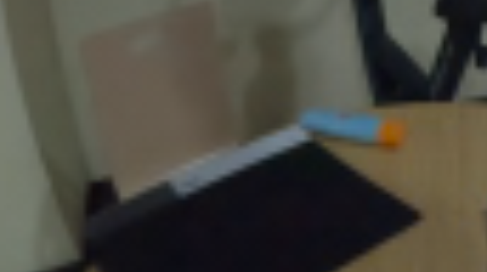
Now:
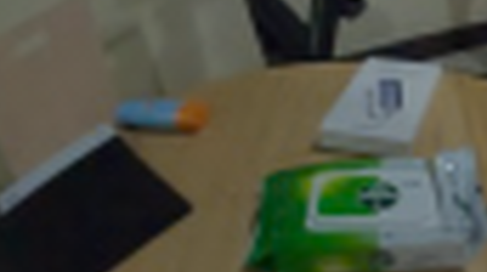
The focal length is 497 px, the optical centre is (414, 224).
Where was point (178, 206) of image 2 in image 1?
[406, 213]
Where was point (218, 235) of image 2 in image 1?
[455, 242]
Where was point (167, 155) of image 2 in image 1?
[373, 165]
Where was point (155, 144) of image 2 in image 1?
[356, 153]
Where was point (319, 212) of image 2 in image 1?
out of view
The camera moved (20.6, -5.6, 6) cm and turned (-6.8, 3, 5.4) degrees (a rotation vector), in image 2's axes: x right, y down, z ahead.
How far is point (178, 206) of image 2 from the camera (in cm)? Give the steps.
Same point in image 1: (406, 213)
Lens distortion: too large to triangulate
Depth ≈ 47.9 cm
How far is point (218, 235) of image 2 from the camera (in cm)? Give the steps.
Same point in image 1: (455, 242)
Lens distortion: too large to triangulate
Depth ≈ 45.7 cm
